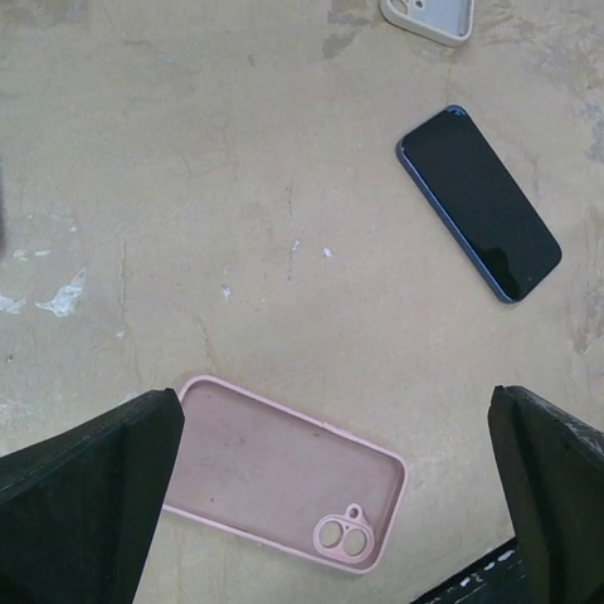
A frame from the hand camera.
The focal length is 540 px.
Determine the length of the phone seen at column 448, row 157. (in inches) Use a full sentence. -> Based on the photo, the length of the phone seen at column 448, row 157 is estimated at 5.7 in.
Need the farther of the pink case seen at column 281, row 478 and the phone seen at column 448, row 157 from the camera. Use a full sentence. -> Of the pink case seen at column 281, row 478 and the phone seen at column 448, row 157, the camera is farther from the phone.
